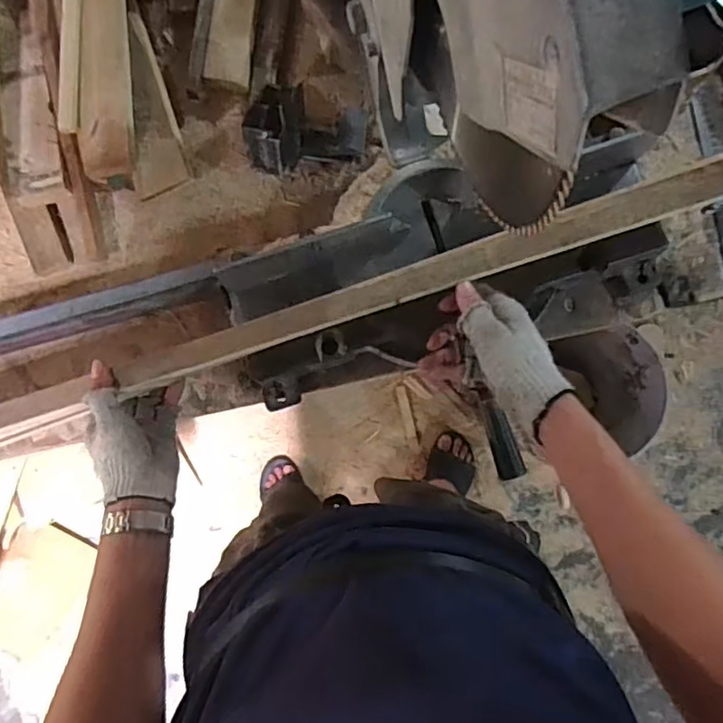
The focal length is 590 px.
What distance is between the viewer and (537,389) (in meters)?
0.51

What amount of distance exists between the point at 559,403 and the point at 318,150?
388 mm

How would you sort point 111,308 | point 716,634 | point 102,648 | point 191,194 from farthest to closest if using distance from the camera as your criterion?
1. point 191,194
2. point 111,308
3. point 102,648
4. point 716,634

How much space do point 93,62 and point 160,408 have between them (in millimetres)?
356

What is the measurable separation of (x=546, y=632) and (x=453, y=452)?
100.5 centimetres

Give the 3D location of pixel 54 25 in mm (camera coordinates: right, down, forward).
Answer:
(-317, -345, 621)

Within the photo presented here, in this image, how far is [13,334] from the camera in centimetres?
60.2

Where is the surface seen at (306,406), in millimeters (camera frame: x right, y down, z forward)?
(-128, 107, 1378)

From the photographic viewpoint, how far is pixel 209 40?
0.67 metres

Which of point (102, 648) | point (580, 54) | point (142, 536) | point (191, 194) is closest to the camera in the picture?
point (580, 54)

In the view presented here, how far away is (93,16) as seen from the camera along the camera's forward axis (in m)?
0.61

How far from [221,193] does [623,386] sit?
92.3 centimetres

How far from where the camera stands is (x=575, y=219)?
0.56 meters

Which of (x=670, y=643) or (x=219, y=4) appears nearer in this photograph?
(x=670, y=643)

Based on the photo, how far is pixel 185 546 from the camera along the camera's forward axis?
1337 millimetres

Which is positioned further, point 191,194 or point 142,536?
point 191,194

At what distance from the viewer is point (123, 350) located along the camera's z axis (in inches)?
26.48

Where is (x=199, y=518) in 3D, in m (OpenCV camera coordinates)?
(-0.381, 0.370, 1.364)

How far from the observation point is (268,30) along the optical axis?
0.69m

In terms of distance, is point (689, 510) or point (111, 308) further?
point (689, 510)

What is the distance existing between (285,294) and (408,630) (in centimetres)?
39.2

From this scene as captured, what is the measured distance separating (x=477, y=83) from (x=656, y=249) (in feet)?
1.30

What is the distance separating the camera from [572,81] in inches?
9.28
